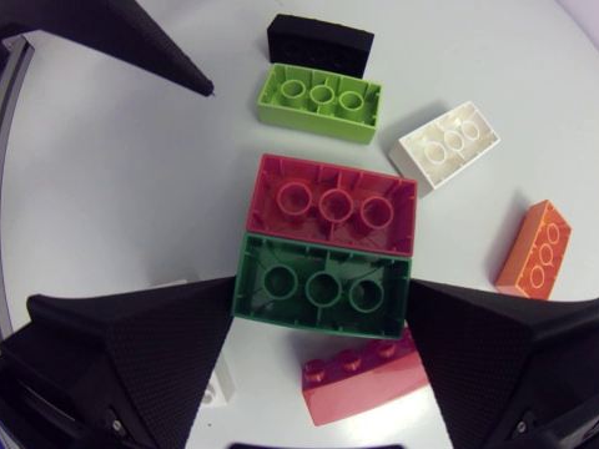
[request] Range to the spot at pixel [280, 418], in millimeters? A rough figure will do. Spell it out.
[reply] One hundred twenty-five millimetres
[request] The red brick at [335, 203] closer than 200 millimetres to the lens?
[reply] Yes
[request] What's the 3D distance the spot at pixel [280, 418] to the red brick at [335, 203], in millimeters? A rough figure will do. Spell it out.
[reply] One hundred fifteen millimetres
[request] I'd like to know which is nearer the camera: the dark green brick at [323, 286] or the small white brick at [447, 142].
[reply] The dark green brick
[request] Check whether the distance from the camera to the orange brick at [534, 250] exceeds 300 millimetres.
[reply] No
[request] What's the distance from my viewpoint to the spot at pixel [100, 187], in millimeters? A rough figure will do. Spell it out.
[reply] One hundred fifty-two millimetres
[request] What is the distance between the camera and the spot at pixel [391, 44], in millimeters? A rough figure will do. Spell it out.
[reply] One hundred seventy-three millimetres
